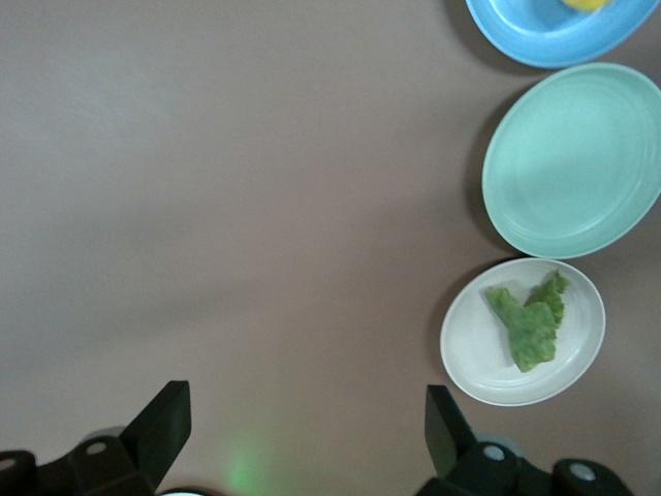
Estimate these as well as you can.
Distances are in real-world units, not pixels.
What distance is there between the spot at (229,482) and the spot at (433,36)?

618 millimeters

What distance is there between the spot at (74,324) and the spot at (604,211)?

622 millimeters

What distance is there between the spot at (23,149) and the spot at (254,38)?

257 millimeters

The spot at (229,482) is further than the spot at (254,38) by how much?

198 millimeters

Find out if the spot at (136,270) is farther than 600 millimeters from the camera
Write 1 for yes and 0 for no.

0

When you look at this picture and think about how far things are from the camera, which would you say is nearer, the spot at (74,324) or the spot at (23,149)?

The spot at (23,149)

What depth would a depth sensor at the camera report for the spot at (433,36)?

379 millimeters

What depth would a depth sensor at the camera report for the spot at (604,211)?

440 millimeters

